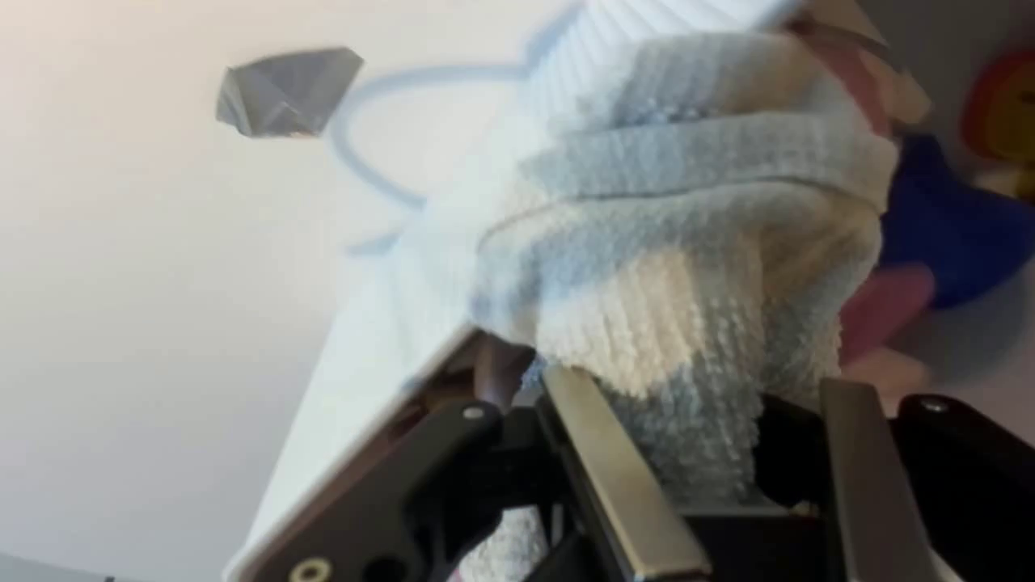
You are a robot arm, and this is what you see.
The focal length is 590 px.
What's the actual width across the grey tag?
40mm
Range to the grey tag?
286mm
